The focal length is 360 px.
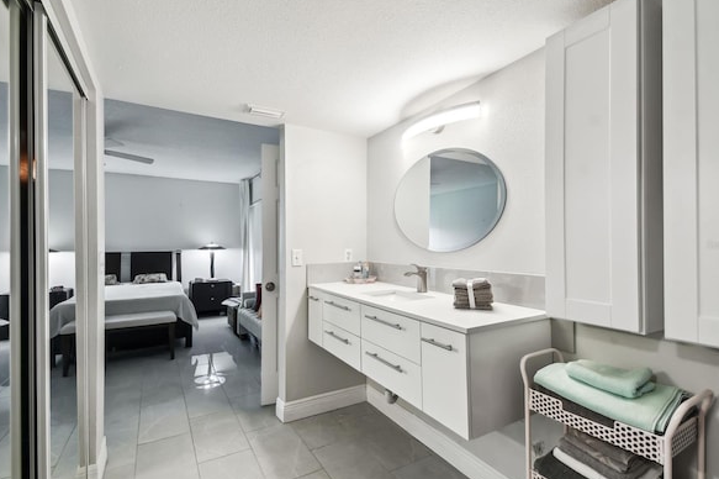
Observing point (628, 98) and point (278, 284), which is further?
point (278, 284)

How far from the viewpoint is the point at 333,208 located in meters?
2.91

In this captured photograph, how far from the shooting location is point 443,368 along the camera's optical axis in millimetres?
1517

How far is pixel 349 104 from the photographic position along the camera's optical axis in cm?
237

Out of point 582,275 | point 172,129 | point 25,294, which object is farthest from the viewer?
point 172,129

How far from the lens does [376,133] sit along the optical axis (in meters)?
2.95

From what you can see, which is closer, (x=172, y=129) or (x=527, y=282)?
(x=527, y=282)

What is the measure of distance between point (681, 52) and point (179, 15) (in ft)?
5.79

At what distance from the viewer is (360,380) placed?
2984 millimetres

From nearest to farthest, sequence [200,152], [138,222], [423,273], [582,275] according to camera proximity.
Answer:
[582,275], [423,273], [200,152], [138,222]

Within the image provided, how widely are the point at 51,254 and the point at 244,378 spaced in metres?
2.49

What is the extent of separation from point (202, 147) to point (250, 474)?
151 inches

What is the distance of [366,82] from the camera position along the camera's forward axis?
2.07 meters

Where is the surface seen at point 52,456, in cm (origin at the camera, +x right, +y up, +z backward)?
(-119, -84, -137)

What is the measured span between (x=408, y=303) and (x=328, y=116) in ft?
4.76

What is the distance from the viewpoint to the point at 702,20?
102 centimetres

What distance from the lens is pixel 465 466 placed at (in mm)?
2015

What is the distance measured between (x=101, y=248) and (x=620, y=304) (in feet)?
8.22

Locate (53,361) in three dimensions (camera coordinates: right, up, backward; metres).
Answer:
(-1.23, -0.49, -1.44)

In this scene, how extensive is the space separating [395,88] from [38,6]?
1.59 m

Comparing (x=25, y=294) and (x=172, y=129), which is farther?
(x=172, y=129)

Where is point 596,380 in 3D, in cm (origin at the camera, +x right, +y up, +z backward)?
(81, -48, -123)

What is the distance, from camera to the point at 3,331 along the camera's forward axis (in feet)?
3.18
